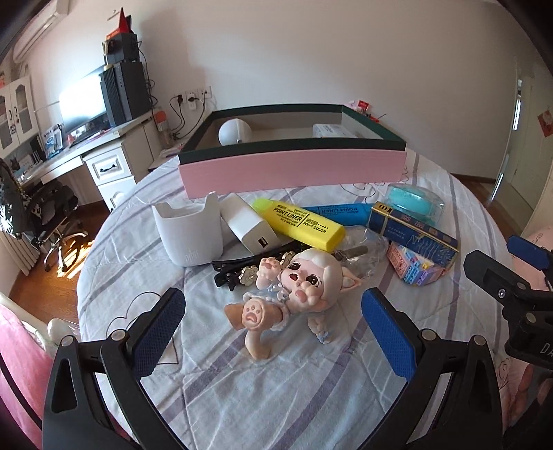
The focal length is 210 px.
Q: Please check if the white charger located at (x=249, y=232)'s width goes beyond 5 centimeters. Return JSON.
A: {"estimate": false}
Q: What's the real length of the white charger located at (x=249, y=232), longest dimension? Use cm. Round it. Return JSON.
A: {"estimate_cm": 6}
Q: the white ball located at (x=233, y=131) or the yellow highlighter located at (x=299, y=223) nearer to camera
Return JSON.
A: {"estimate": "yellow highlighter"}
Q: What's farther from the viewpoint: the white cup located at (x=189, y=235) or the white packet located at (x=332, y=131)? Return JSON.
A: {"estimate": "white packet"}
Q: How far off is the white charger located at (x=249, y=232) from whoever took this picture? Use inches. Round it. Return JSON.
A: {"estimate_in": 6}
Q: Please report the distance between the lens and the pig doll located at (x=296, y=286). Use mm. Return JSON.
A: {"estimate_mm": 108}
